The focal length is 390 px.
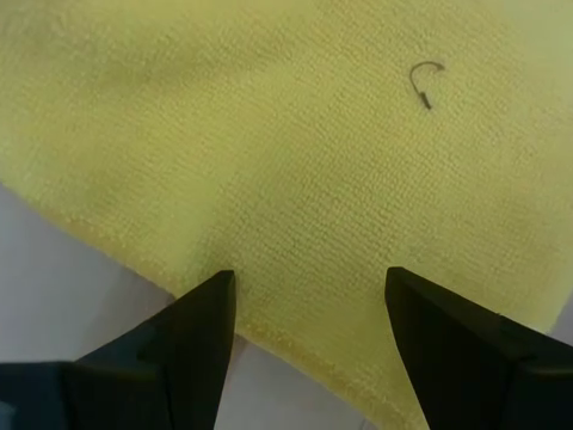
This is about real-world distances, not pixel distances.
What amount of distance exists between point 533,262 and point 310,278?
0.236ft

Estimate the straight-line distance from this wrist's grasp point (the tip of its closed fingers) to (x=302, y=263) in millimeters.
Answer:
8

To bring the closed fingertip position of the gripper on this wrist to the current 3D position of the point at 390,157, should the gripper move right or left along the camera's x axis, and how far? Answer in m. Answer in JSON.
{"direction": "right", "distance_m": 0.025}

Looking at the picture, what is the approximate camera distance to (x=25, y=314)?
10.7cm

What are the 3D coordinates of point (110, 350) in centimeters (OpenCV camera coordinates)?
(-2.8, 2.2, 6.0)

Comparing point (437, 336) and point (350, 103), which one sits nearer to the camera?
point (437, 336)

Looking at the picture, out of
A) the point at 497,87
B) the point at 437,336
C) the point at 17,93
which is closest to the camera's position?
the point at 437,336

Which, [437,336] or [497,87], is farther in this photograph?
[497,87]

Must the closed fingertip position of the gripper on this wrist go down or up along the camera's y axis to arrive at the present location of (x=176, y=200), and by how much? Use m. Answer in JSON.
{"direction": "up", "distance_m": 0.024}

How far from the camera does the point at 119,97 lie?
0.11 meters

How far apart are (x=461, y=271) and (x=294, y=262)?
5.3 centimetres

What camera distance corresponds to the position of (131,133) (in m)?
0.11

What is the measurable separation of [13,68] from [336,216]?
0.10m

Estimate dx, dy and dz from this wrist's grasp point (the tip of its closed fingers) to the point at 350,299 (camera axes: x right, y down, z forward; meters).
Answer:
(0.013, 0.005, 0.006)

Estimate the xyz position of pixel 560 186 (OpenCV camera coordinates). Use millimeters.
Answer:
(88, -9, 126)

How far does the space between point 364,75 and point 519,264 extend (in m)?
0.08

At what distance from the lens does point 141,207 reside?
0.354 feet

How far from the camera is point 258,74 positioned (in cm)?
11.3

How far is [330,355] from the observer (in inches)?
4.51

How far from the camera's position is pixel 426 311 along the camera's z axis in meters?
0.08

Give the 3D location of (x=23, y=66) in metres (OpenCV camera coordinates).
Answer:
(-0.072, -0.041, 0.102)

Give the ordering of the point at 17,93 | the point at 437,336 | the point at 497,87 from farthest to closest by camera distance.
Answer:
the point at 497,87
the point at 17,93
the point at 437,336

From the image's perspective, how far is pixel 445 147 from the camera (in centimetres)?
12.0

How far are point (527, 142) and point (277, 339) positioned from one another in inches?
3.90

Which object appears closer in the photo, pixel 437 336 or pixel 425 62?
pixel 437 336

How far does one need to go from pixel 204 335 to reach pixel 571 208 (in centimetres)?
12.2

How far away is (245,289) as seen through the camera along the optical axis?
11.2 cm
